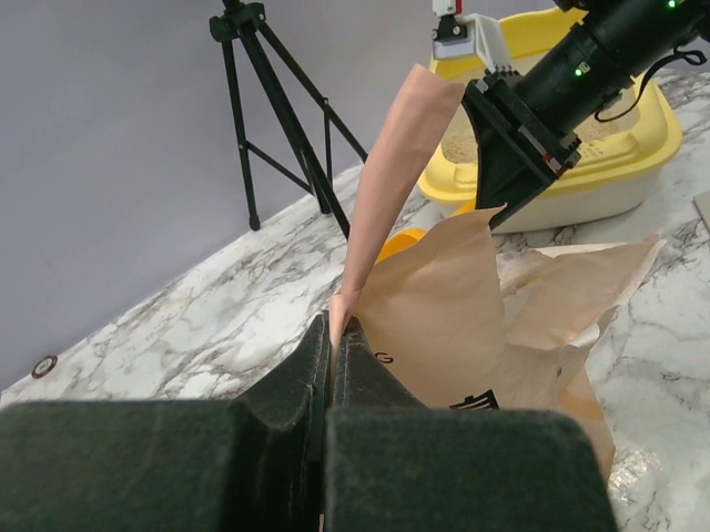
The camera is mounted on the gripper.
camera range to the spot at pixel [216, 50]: 60.1cm.
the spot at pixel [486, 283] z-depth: 15.8cm.
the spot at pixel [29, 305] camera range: 62.3cm.
